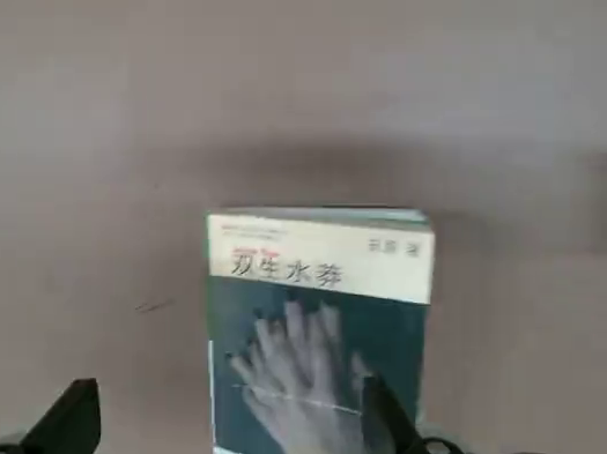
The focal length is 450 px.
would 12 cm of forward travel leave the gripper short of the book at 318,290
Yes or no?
Yes
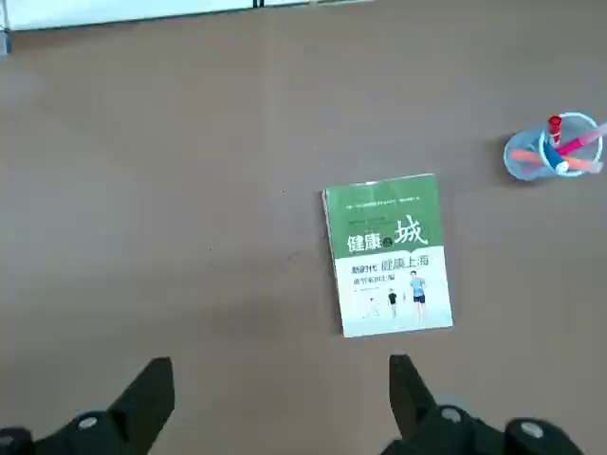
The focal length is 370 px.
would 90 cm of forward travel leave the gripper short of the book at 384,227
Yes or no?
No
